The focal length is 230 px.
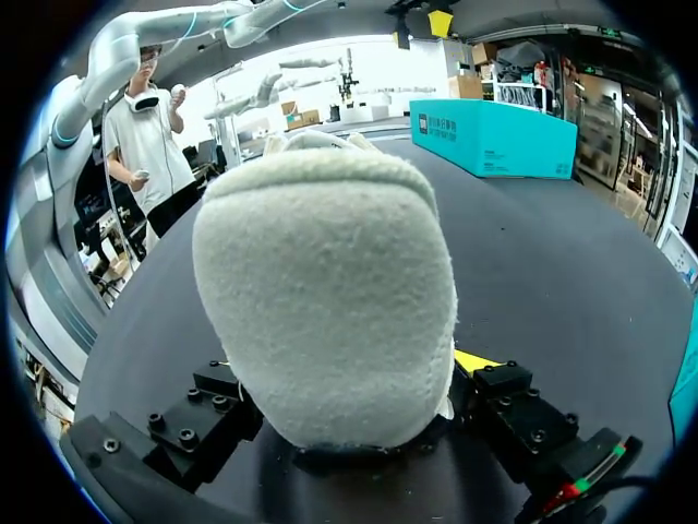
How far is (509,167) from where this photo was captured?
32.8 centimetres

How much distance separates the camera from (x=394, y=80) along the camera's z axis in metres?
2.843

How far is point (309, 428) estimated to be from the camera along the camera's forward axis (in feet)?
0.171

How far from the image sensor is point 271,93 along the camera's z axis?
114.3 centimetres

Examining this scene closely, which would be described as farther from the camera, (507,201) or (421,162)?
(421,162)

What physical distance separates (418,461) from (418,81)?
172.66 inches

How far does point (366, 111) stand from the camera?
1.597 m

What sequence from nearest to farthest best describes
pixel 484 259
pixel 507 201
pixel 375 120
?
pixel 484 259 → pixel 507 201 → pixel 375 120

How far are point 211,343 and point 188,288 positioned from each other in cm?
10.7

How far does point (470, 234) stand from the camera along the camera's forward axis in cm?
21.6

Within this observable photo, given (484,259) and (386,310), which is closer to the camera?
(386,310)

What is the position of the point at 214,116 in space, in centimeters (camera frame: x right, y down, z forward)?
(-119.0, -121.3, 122.4)

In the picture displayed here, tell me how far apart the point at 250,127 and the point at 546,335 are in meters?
4.482

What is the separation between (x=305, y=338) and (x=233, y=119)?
220.9 cm

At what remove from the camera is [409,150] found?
21.14 inches

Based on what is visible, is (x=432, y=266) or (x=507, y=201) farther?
(x=507, y=201)

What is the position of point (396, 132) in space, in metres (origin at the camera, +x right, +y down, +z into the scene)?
(0.163, -0.686, 1.002)

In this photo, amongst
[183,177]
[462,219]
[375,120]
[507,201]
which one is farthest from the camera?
[375,120]

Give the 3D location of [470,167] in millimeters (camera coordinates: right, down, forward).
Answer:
(193, -183, 354)

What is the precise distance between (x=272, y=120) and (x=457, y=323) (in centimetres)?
427.3

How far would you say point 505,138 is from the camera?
0.954 ft

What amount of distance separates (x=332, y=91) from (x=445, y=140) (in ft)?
12.139

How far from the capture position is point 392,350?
0.049 metres
